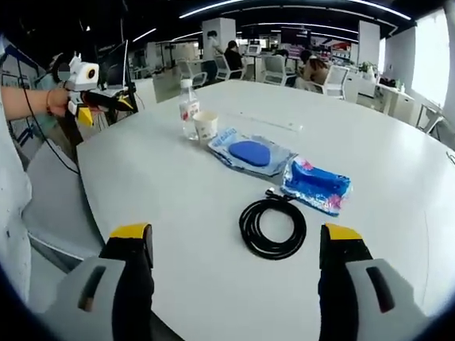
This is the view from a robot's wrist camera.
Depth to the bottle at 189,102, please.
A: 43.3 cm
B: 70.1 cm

A

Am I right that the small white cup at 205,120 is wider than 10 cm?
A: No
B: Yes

A

